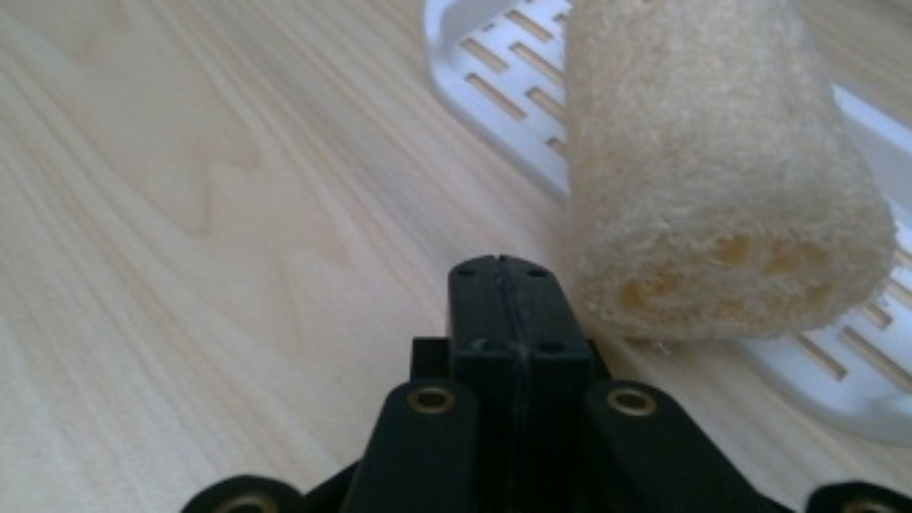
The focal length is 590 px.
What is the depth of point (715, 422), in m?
0.122
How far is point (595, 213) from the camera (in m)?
0.100
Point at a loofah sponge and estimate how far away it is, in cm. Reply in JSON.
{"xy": [734, 229], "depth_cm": 8.8}
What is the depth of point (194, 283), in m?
0.141
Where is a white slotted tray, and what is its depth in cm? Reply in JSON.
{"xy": [902, 373], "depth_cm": 12.2}
